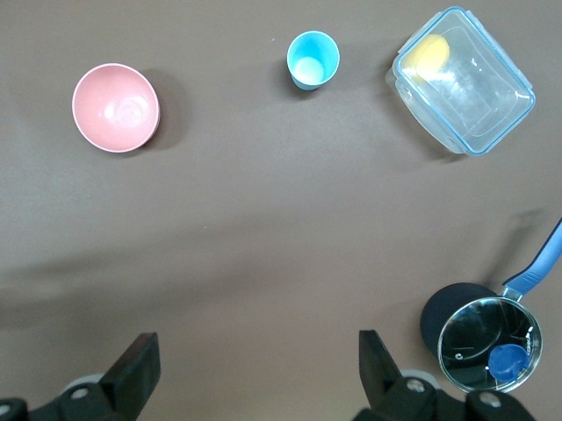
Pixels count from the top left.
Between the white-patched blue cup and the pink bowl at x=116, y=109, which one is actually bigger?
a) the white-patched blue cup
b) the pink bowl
b

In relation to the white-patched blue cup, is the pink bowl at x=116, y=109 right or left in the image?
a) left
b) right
a

